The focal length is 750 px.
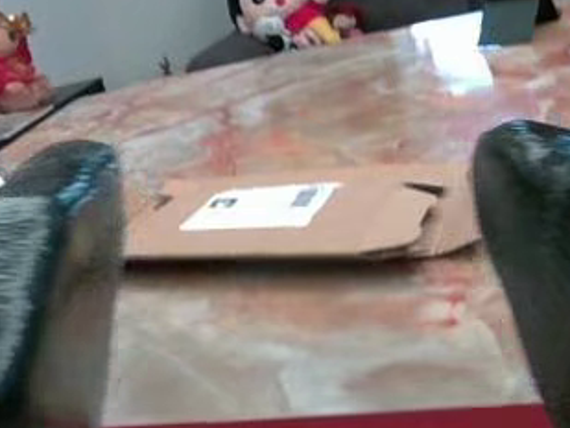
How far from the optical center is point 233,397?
0.361 meters

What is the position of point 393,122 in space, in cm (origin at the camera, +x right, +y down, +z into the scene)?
(10.0, -8.5, 71.2)

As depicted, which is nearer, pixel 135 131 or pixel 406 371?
pixel 406 371

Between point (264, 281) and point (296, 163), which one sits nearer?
point (264, 281)

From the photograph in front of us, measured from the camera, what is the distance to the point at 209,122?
88.1cm

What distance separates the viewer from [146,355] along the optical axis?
1.364ft

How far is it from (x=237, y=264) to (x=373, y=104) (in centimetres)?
34.9

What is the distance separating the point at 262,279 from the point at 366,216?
7.8cm

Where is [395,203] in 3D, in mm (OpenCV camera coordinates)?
(71, -6, 498)

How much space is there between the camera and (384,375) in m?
0.351

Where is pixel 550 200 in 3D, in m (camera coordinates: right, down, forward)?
(0.027, -0.001, 0.079)

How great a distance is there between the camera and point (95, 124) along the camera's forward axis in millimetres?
1033

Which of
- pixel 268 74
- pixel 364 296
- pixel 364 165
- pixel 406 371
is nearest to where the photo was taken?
pixel 406 371

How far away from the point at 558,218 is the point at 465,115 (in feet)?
2.065

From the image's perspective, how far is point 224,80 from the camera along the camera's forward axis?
108.8cm

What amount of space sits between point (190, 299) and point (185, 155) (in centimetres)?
33.5

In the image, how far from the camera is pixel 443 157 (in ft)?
1.950

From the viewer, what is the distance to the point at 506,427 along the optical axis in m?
0.314

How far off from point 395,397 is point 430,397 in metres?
0.015

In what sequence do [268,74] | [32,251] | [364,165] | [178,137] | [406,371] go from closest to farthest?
1. [32,251]
2. [406,371]
3. [364,165]
4. [178,137]
5. [268,74]

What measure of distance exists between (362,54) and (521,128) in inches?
37.79

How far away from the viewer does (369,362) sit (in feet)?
1.192

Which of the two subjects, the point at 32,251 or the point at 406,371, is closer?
the point at 32,251
